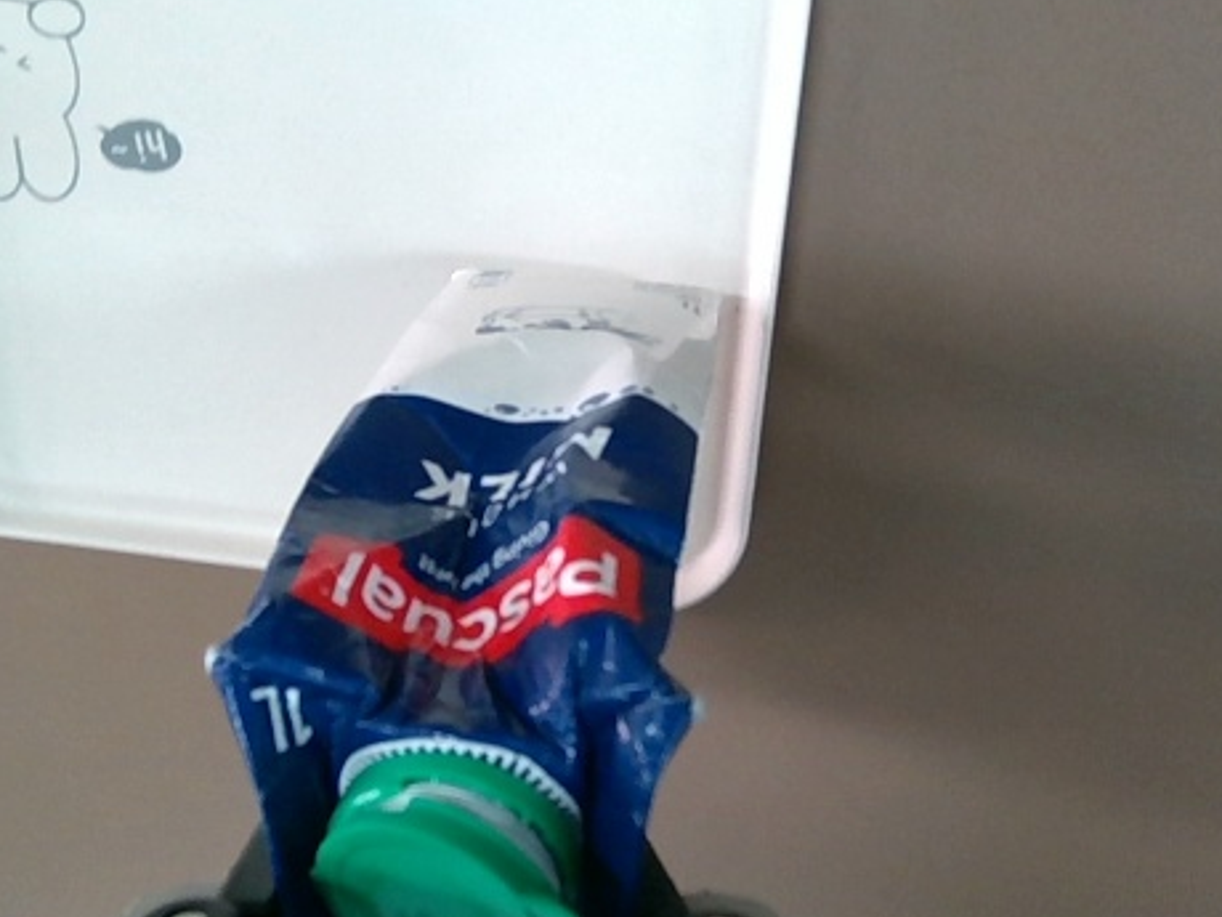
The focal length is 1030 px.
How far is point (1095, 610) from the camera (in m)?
0.33
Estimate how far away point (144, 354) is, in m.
0.36
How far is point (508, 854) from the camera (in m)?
0.12
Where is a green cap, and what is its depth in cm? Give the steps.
Location: (447, 867)
Endpoints: (318, 855), (574, 885)
Apparent span = sqrt((574 - 318)^2 + (885 - 855)^2) = 258 px
Real span ≈ 3.1 cm
Depth = focal length * real span / apparent span = 1030 * 3.1 / 258 = 12.4 cm
